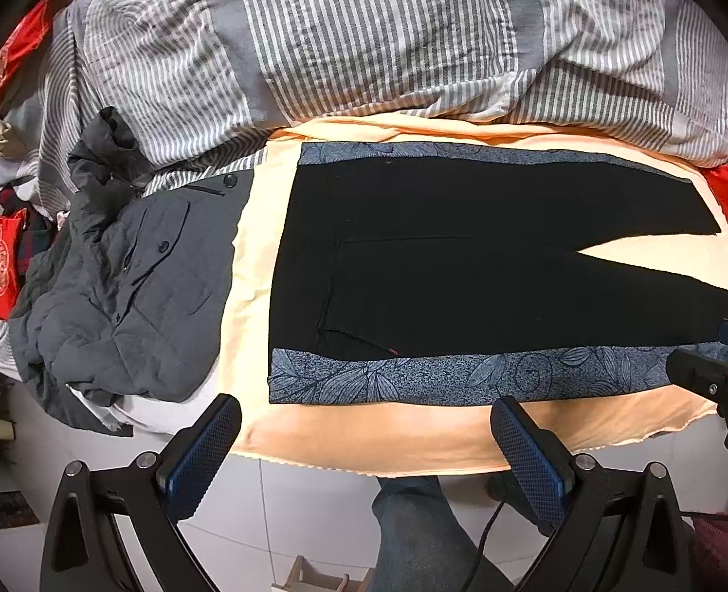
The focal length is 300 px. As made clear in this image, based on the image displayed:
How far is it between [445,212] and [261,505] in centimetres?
104.6

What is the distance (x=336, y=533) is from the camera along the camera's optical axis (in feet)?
2.48

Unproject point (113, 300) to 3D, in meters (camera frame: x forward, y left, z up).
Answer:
(0.426, 0.473, -0.001)

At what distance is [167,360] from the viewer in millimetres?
371

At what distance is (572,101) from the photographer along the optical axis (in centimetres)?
33.2

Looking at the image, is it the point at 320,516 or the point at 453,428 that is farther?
the point at 320,516

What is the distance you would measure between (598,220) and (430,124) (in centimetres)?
30.3

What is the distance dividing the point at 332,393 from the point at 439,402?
116 millimetres

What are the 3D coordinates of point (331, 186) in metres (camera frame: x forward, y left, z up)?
(0.408, 0.046, 0.156)

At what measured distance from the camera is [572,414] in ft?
0.96

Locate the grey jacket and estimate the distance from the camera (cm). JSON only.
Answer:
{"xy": [118, 289], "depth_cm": 43.4}

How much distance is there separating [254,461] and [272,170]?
35.17 inches

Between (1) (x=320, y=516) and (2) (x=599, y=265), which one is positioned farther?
(1) (x=320, y=516)

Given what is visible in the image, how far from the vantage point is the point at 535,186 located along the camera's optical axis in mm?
374

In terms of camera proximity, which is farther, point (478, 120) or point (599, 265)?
point (478, 120)

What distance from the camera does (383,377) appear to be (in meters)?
0.31

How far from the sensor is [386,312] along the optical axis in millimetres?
336

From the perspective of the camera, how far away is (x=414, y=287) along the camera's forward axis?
13.50 inches
